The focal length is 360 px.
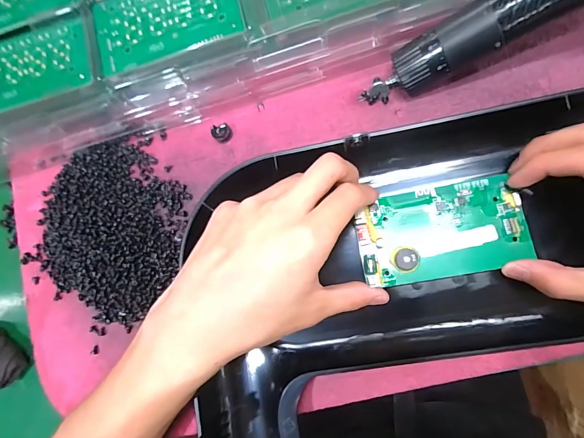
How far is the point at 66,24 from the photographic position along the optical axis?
0.262m

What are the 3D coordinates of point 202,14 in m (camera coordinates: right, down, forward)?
(-0.062, -0.141, 0.245)

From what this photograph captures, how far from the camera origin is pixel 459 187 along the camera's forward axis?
0.785ft

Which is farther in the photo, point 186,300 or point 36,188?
point 36,188

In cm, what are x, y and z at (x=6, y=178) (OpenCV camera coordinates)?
(-23.5, -3.3, 29.3)

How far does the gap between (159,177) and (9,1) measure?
0.570ft

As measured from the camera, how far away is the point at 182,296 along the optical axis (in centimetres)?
19.2

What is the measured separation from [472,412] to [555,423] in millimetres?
293

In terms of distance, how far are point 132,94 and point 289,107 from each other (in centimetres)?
11.3

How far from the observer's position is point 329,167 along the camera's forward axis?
20.8 cm

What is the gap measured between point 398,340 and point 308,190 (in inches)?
4.81

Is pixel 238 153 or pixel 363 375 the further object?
pixel 238 153

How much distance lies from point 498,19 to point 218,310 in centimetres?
23.2

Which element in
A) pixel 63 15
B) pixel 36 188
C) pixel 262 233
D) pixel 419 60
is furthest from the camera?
pixel 36 188

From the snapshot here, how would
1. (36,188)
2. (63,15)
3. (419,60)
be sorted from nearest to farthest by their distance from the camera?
1. (419,60)
2. (63,15)
3. (36,188)

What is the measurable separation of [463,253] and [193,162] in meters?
0.205

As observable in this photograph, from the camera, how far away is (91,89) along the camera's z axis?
0.252 m

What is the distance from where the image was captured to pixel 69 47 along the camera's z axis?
10.16 inches

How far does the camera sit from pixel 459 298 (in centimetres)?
24.9

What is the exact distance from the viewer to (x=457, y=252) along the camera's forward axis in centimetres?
23.4

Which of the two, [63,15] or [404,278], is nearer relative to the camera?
[404,278]

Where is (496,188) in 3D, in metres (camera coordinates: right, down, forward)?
(0.135, -0.020, 0.235)

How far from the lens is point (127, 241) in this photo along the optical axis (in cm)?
27.0
